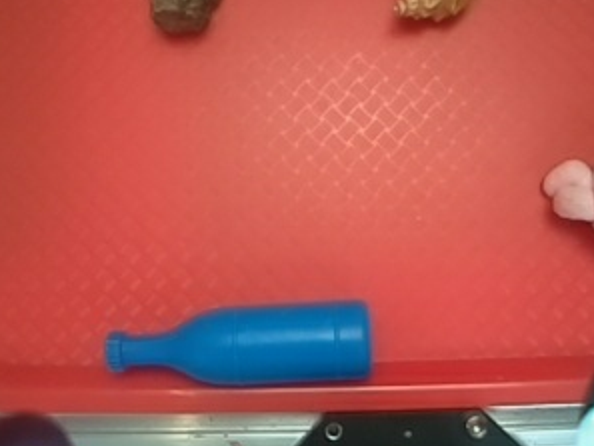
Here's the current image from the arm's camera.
pixel of the red textured plastic tray: 341,191
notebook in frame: no
distance from the point at 517,319 to the point at 251,267: 5 inches
